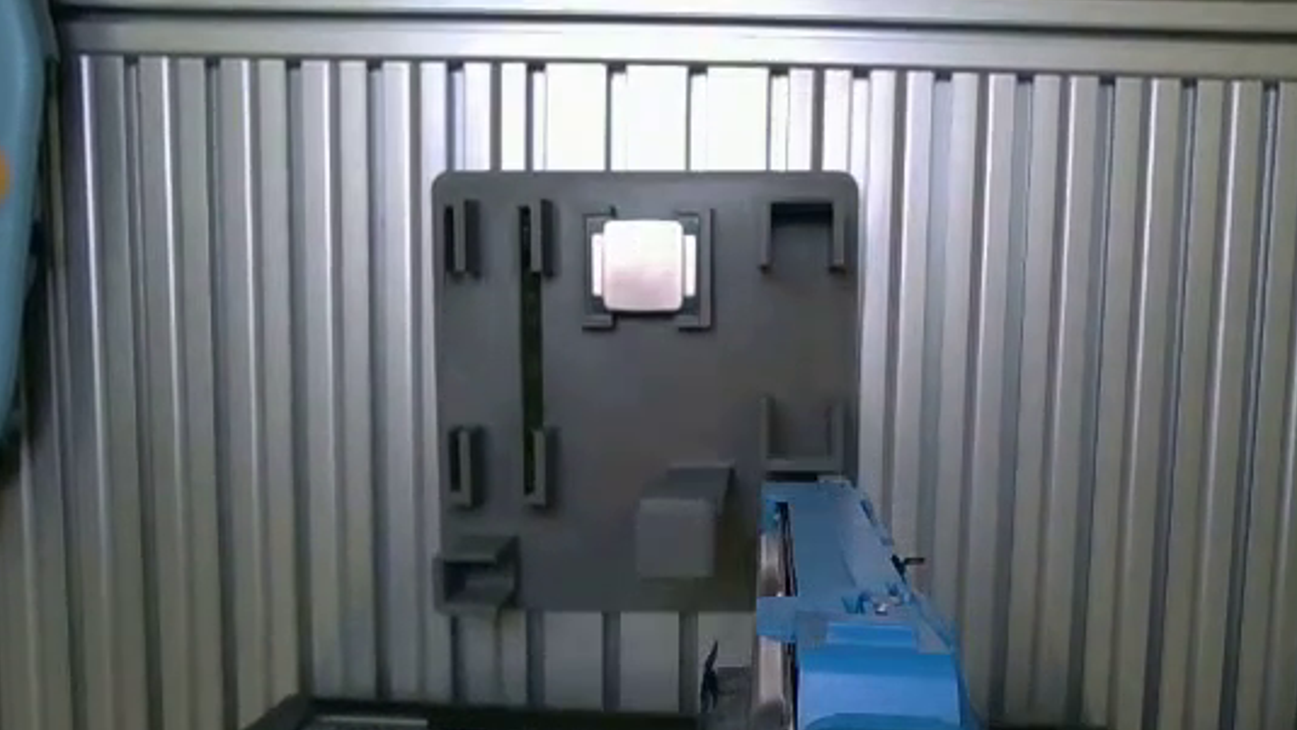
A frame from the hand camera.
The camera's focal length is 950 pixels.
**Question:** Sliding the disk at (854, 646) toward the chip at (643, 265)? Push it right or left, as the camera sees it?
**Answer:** left

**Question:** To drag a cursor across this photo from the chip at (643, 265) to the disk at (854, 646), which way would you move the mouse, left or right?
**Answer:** right

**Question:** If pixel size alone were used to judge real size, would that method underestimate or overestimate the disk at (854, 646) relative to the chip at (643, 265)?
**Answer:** overestimate

